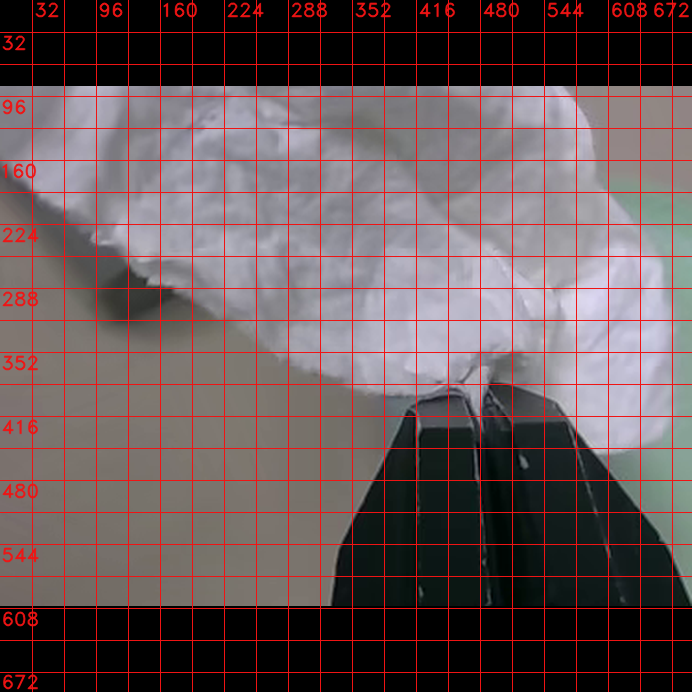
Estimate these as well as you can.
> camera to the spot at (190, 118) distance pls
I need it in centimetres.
9.5 centimeters
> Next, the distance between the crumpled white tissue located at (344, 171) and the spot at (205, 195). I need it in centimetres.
2.0 centimeters
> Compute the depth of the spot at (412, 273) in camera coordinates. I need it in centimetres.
10.8 centimeters
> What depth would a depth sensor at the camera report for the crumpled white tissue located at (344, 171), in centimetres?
10.3 centimeters
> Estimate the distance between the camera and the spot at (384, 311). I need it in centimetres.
10.7 centimeters
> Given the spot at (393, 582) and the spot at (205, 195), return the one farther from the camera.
the spot at (205, 195)
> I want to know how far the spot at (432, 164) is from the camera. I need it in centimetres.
10.7 centimeters
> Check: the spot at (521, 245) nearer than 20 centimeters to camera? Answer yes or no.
yes
